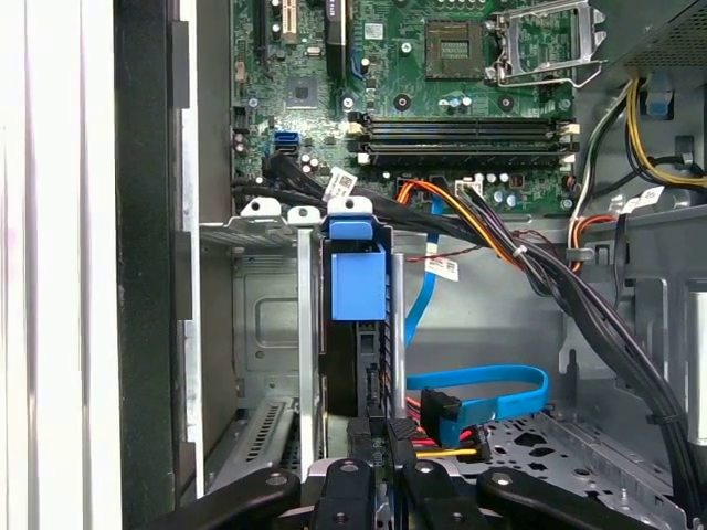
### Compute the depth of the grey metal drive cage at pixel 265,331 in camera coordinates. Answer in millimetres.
321 millimetres

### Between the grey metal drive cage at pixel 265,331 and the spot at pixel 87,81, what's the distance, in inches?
9.1 inches

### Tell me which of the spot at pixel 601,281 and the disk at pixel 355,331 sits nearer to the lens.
The disk at pixel 355,331

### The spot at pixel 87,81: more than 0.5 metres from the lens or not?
No

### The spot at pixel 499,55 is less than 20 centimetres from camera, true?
No

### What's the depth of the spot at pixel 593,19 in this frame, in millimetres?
292 millimetres

